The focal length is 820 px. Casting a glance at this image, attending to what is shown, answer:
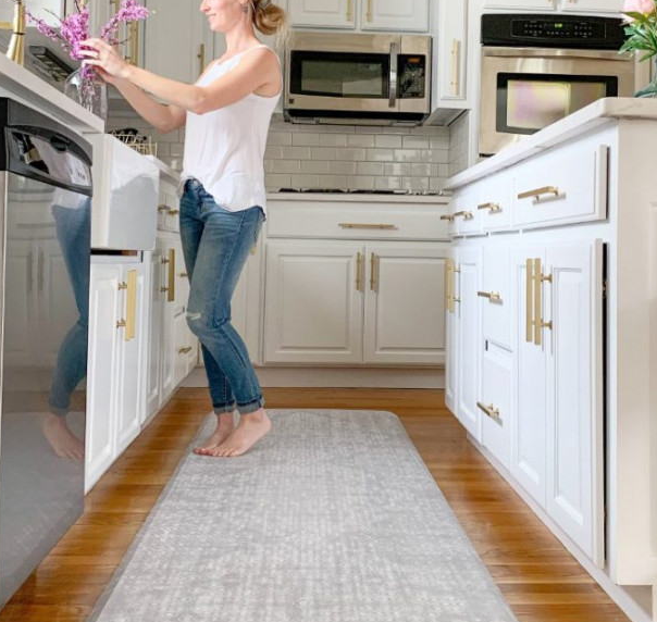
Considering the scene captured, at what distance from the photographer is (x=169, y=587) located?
1561 mm

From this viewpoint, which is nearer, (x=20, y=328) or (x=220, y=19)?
(x=20, y=328)

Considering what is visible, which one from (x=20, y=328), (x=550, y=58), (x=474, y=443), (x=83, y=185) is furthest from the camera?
(x=550, y=58)

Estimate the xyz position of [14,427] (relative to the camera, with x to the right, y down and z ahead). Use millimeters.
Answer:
(-489, 181, 1321)

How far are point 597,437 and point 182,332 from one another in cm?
224

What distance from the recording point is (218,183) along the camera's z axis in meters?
2.49

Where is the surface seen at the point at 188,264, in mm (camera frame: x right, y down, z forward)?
(-446, -149, 2650)

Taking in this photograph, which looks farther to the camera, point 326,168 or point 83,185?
point 326,168

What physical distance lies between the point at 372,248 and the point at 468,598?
2.48 m

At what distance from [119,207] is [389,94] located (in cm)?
231

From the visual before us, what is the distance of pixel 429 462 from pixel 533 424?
0.73 m

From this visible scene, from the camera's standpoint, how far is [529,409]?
6.27 ft

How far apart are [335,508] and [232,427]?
76cm

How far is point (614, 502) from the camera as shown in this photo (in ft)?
4.53

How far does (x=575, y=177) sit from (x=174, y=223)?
195cm

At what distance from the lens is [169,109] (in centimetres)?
251

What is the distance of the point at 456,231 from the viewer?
2.86 meters

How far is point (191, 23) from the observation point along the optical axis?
13.2 ft

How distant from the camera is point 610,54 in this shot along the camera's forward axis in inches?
156

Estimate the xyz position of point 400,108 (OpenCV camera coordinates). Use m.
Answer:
(0.37, -1.03, 4.10)

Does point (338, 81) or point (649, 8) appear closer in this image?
point (649, 8)

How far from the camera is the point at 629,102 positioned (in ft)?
4.35

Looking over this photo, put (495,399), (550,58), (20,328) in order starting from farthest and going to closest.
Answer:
(550,58) → (495,399) → (20,328)
